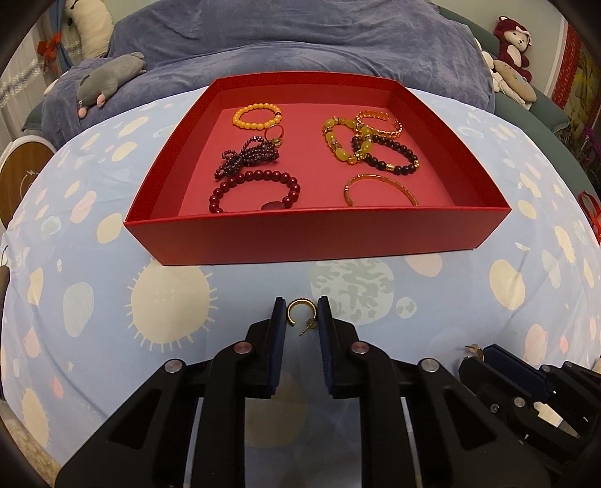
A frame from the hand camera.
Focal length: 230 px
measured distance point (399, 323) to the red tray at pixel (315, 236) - 7 centimeters
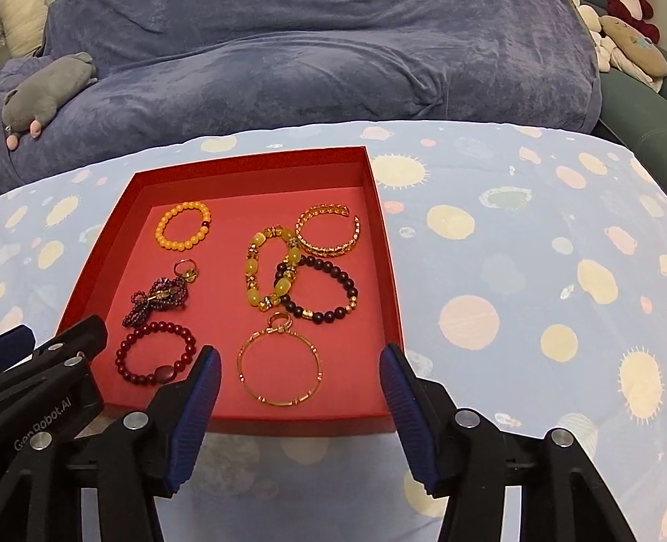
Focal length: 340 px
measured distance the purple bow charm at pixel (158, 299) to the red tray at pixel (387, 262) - 18 centimeters
